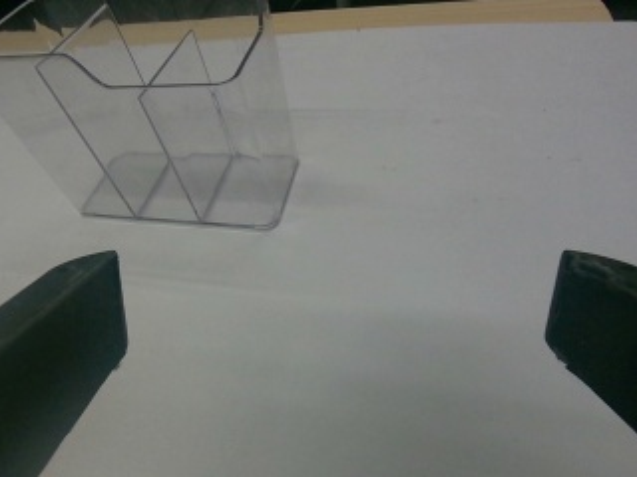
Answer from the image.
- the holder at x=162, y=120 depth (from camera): 18 cm
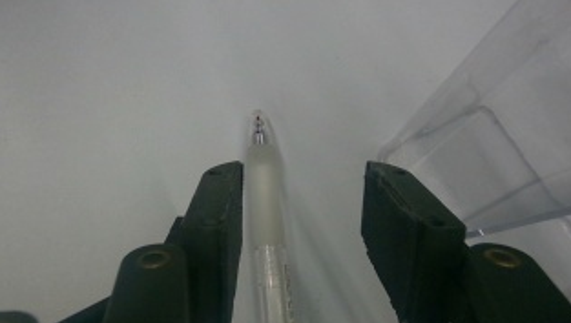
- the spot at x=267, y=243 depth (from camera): 15 cm
